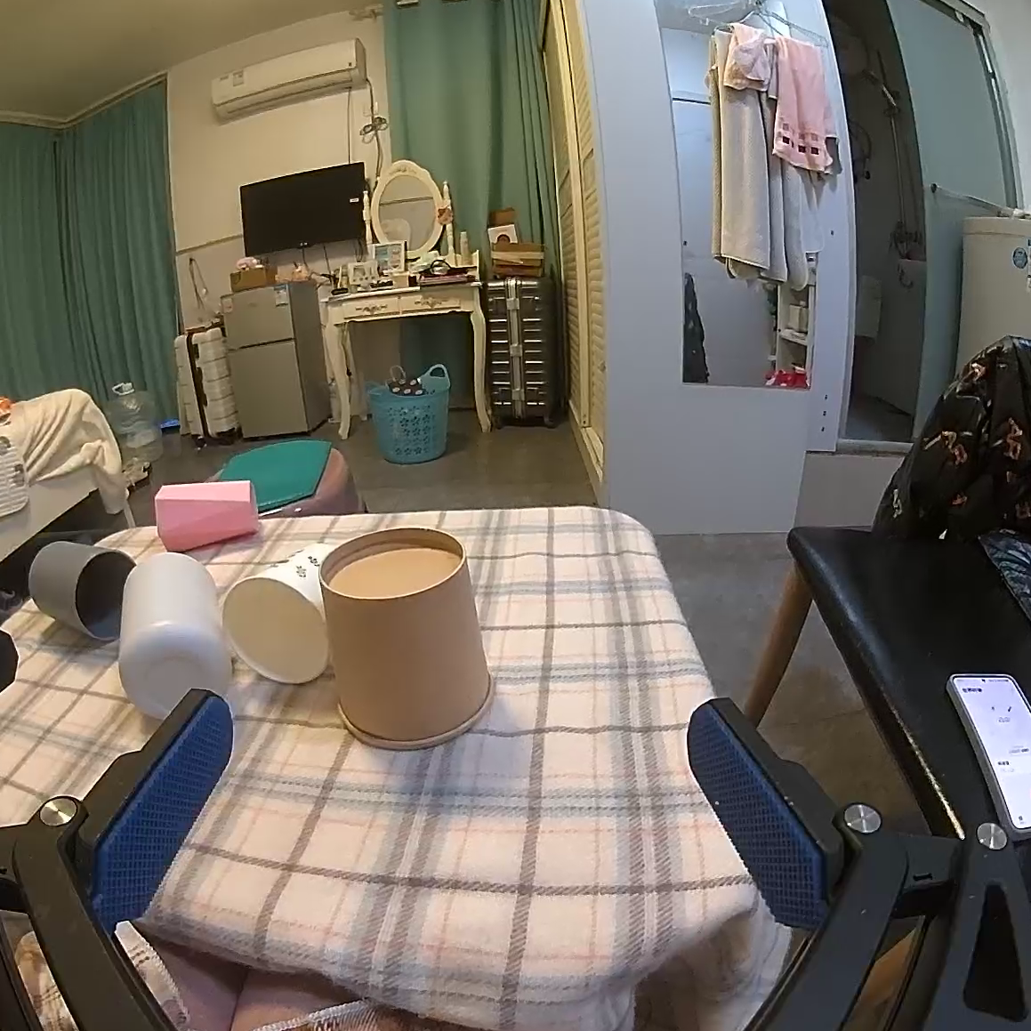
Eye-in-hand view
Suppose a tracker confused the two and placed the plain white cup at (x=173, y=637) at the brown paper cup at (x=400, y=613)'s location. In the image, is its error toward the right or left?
right
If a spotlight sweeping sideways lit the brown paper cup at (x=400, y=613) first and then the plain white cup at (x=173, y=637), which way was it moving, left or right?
left
